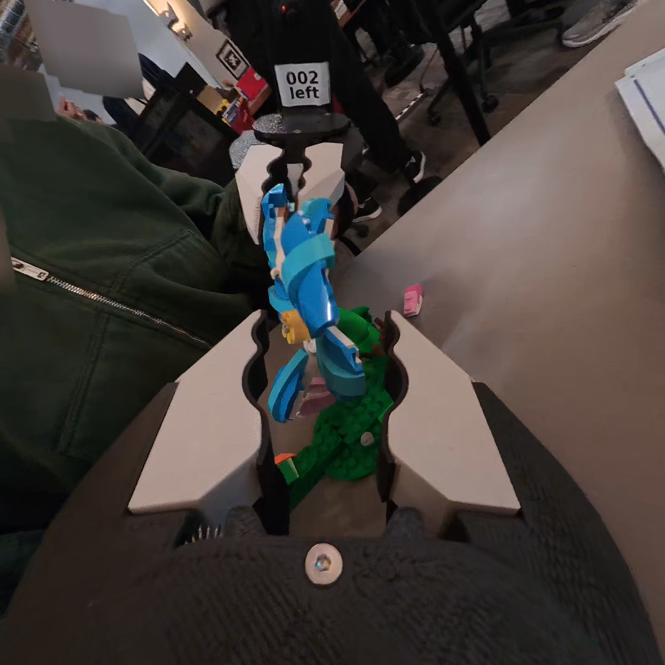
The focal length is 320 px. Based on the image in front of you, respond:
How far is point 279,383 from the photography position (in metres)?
0.16

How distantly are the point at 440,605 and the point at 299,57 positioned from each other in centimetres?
29.9

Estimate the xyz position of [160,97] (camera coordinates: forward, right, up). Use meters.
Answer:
(1.136, -0.601, 0.823)

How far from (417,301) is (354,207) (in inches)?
4.16

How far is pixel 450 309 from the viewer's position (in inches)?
8.00

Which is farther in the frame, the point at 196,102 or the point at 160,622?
the point at 196,102

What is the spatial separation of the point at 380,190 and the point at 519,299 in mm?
1961

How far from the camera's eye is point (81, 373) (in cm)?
28.9

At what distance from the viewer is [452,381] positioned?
0.305ft

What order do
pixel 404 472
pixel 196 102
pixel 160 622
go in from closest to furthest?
pixel 160 622 < pixel 404 472 < pixel 196 102

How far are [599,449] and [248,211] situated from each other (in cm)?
19.5

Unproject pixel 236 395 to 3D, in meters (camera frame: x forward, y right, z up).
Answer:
(0.087, -0.026, -0.017)

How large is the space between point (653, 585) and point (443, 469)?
0.09 m

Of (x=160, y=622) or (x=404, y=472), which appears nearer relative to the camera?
(x=160, y=622)

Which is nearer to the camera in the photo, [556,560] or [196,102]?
[556,560]

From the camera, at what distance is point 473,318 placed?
0.617 feet

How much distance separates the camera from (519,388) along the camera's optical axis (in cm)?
15.0

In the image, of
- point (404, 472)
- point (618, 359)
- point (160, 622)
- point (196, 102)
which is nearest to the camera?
point (160, 622)

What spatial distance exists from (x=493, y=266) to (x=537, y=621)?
7.42 inches

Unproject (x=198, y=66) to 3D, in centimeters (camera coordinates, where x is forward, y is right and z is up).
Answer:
(431.5, -176.8, 351.6)

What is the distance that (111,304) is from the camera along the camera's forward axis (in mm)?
313

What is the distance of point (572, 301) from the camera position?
0.16 metres

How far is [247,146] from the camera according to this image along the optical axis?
0.762ft
